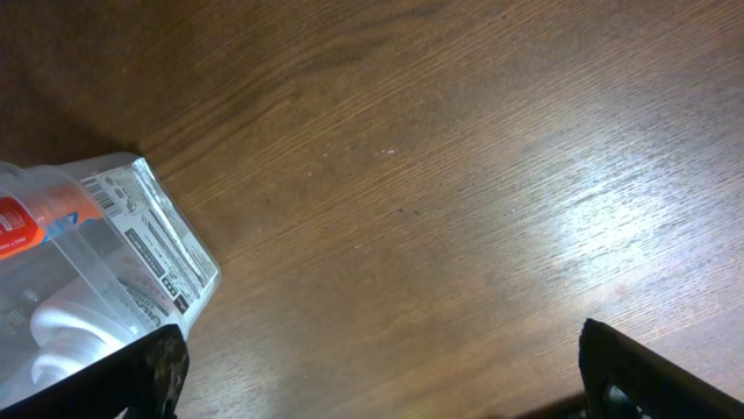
<question>Forward distance along the gripper's pointing direction, fingertips to the container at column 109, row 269? (in inches)</question>
<answer>roughly 3.1 inches</answer>
<question>How far left or right of the fingertips is the container? (in inches)</question>
<answer>left by 4.9 inches</answer>
